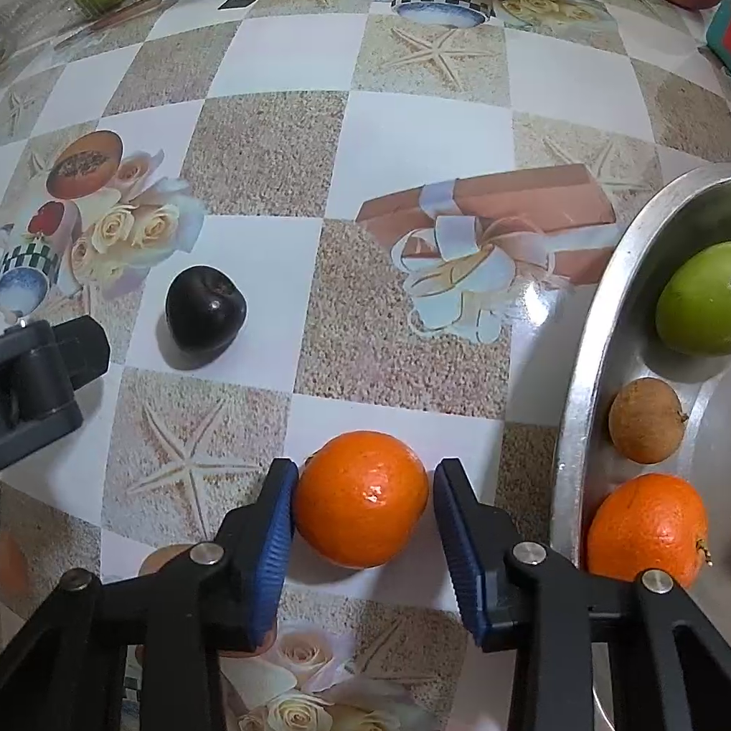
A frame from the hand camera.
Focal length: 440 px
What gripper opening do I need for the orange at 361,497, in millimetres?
31 millimetres.

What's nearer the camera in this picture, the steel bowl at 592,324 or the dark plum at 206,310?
The steel bowl.

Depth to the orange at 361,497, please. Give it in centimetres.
9.6 centimetres.

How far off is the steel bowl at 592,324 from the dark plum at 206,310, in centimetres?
10.7 centimetres.

